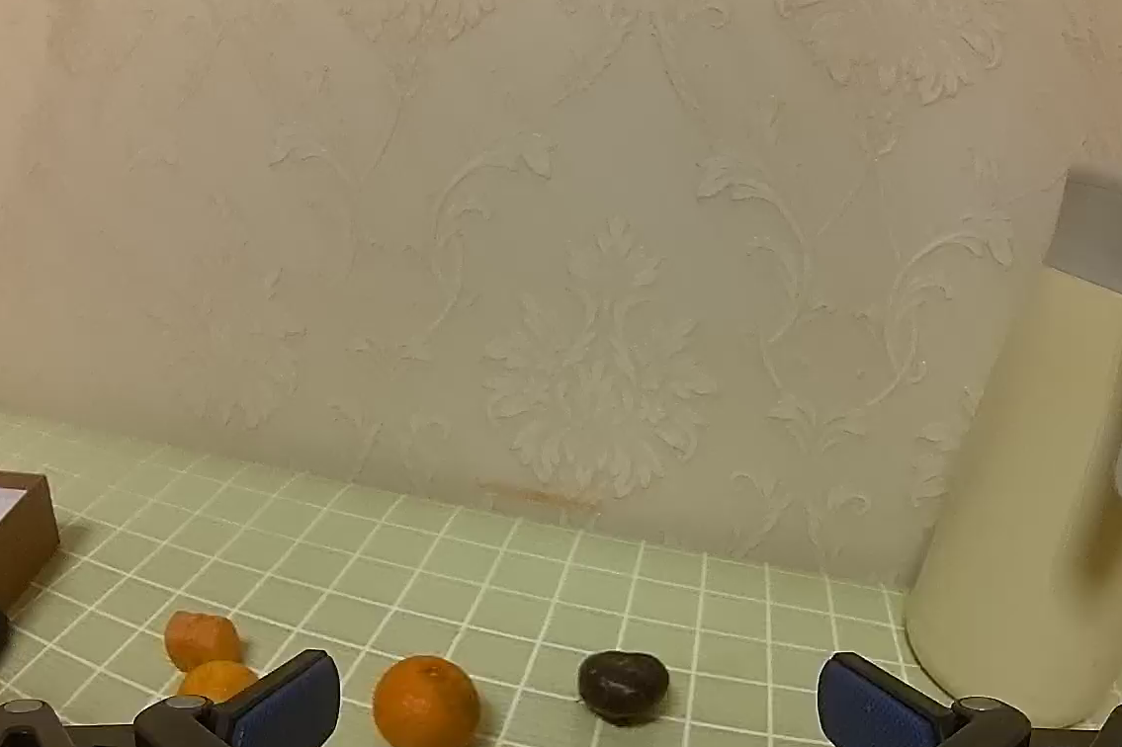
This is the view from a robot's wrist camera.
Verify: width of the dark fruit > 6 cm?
no
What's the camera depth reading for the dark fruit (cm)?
about 30.1 cm
